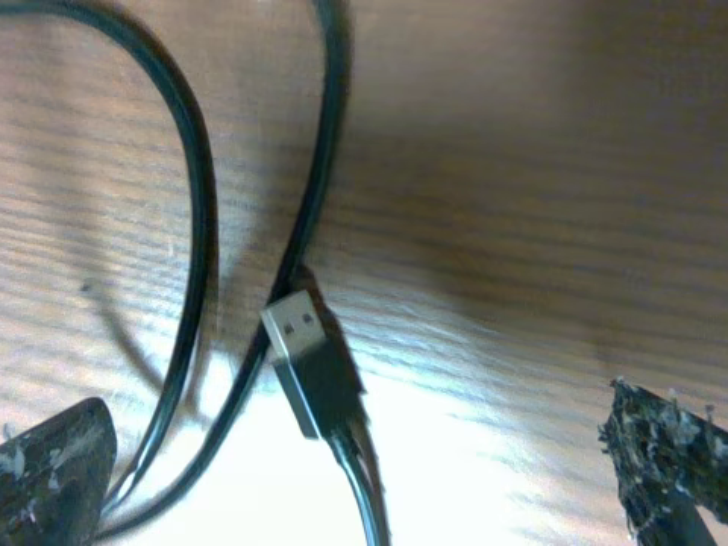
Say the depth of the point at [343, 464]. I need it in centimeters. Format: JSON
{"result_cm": 11.6}
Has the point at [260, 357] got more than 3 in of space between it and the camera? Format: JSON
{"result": true}
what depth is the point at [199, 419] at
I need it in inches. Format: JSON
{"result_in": 5.0}
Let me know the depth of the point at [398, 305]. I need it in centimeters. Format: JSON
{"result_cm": 11.5}
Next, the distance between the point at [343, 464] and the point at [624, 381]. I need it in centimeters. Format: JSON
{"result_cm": 6.7}
